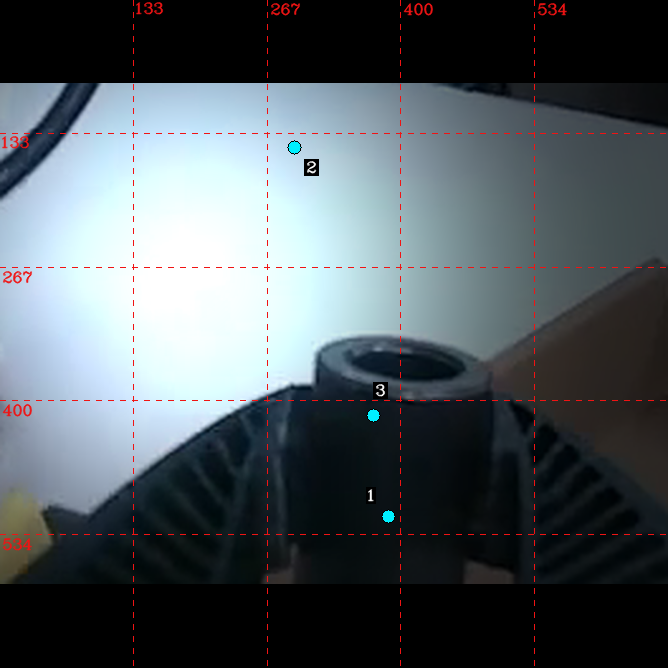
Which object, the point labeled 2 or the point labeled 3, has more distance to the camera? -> The point labeled 2.
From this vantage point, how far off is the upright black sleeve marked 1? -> 4.8 inches.
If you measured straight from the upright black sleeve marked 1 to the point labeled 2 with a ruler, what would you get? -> 14.1 inches.
